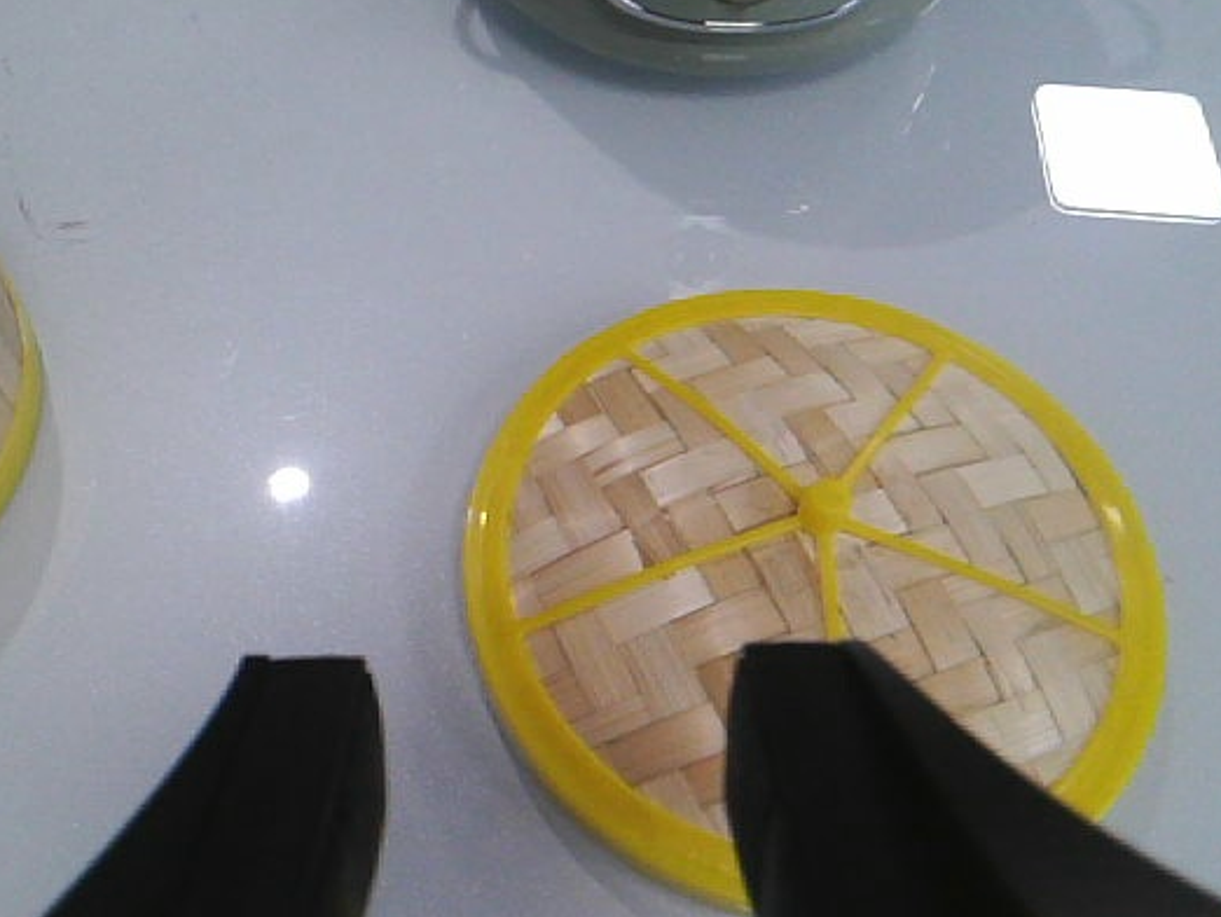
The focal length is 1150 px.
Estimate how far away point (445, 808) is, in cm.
34.3
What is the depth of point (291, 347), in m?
0.437
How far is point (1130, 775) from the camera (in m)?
0.333
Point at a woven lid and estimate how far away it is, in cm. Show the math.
Position in the image: (737, 471)
Edge pixels: (482, 663), (1126, 495)
Apparent size = √((1126 − 482)² + (663 − 495)²) = 666 px
Physical size ≈ 21.9 cm
Depth = focal length × physical size ÷ apparent size = 1150 × 21.9 ÷ 666 = 37.8 cm
